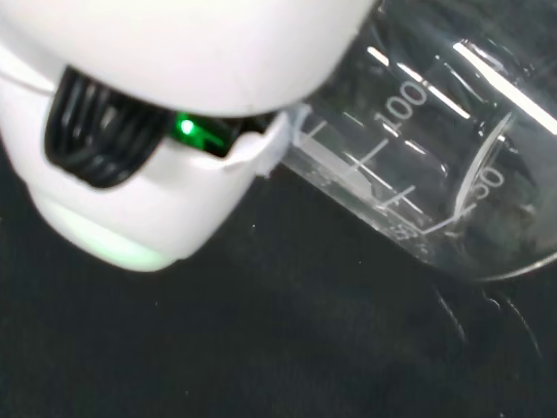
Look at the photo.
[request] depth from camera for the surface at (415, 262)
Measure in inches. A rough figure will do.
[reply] 10
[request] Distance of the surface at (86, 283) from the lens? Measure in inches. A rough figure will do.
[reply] 9
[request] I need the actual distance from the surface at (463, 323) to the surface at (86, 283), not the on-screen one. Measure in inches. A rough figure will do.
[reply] 6
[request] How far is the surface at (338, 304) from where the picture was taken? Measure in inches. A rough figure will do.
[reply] 10
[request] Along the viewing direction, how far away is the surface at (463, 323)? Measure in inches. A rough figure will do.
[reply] 11
